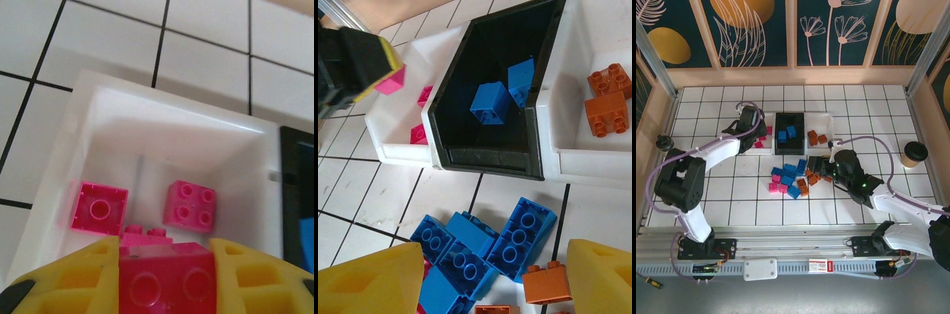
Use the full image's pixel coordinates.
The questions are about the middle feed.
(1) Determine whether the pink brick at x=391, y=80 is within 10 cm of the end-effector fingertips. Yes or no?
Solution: no
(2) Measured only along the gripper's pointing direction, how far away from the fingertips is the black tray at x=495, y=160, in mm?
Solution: about 154 mm
